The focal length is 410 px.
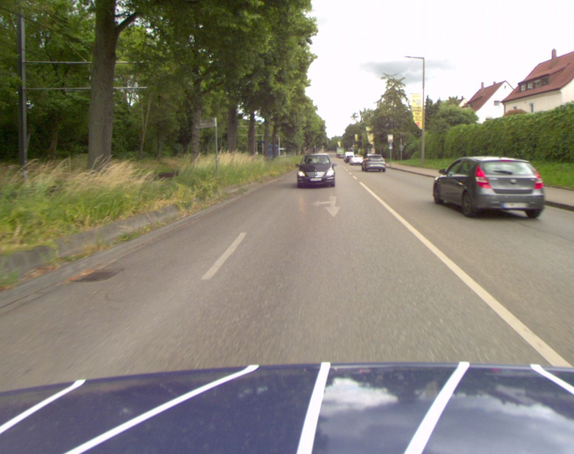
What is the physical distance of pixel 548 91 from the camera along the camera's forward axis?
3713 centimetres

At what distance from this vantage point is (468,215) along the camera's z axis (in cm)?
1036

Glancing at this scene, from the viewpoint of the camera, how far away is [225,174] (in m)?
16.3

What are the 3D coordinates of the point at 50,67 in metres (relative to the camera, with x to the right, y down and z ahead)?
(-16.83, -11.58, 29.84)

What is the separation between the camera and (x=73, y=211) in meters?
7.79

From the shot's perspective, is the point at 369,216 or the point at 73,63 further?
the point at 73,63

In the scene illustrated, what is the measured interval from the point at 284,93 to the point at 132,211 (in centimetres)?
1795

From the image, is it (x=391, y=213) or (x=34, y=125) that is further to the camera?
(x=34, y=125)

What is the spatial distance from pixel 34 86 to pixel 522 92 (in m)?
47.5

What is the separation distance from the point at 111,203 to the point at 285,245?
3491 mm

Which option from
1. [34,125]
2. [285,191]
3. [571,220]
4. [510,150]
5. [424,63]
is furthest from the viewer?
[424,63]

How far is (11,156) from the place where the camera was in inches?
1130

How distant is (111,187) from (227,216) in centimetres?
373

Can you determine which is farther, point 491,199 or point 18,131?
point 18,131

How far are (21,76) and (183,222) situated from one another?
849 inches

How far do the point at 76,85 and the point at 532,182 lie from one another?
32.2 meters

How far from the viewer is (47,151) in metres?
32.9

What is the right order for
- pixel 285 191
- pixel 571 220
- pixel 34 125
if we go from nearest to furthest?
1. pixel 571 220
2. pixel 285 191
3. pixel 34 125

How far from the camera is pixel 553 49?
40675 mm

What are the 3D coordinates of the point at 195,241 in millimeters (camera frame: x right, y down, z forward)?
(-1771, 225, 8613)

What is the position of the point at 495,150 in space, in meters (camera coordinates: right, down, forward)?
(14.41, -5.20, 26.34)

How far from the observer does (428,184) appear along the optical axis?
66.6ft

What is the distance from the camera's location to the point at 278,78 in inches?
1022
